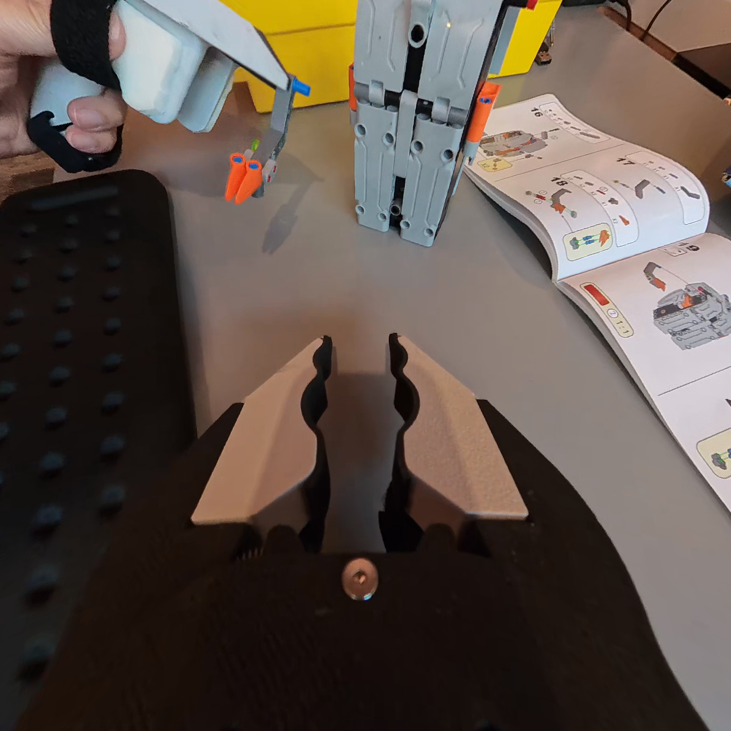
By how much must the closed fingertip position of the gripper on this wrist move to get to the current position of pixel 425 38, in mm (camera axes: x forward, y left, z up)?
(-31, -25, 117)

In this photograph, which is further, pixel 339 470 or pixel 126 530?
pixel 339 470

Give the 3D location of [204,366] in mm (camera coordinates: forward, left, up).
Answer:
(171, 90, -1)

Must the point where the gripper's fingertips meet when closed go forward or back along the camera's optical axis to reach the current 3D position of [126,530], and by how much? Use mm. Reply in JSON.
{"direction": "back", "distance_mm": 92}

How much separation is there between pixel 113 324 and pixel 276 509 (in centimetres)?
15.2

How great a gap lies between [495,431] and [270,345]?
134mm

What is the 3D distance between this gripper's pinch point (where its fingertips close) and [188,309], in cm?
11.3

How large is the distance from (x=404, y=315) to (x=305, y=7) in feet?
0.75

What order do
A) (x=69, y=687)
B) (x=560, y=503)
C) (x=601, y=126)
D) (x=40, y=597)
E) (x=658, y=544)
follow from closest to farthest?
(x=69, y=687) → (x=560, y=503) → (x=40, y=597) → (x=658, y=544) → (x=601, y=126)

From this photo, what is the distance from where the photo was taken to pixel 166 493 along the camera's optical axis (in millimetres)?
68

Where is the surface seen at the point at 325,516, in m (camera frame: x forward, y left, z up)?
(0.141, 0.018, -0.069)

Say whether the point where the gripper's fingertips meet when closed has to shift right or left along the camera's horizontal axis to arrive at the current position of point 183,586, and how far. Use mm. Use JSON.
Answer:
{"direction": "left", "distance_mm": 30}

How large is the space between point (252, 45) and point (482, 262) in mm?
166

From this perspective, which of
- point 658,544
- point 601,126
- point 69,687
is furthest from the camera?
point 601,126

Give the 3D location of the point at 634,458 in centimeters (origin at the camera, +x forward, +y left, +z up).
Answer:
(15.3, -13.4, -4.7)

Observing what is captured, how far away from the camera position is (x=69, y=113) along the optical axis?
0.17 metres

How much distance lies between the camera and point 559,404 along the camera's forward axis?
6.46 inches

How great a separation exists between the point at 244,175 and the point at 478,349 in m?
0.15

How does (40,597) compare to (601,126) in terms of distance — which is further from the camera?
(601,126)

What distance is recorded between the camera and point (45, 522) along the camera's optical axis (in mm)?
120

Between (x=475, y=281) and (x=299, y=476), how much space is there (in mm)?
173

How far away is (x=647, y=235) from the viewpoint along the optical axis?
202 mm

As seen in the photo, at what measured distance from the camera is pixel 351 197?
22.8cm

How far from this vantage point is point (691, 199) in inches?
8.06

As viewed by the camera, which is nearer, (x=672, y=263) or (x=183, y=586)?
(x=183, y=586)

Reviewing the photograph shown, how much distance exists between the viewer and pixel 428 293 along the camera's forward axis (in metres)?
0.19

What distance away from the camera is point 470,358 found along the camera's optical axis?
17.5cm
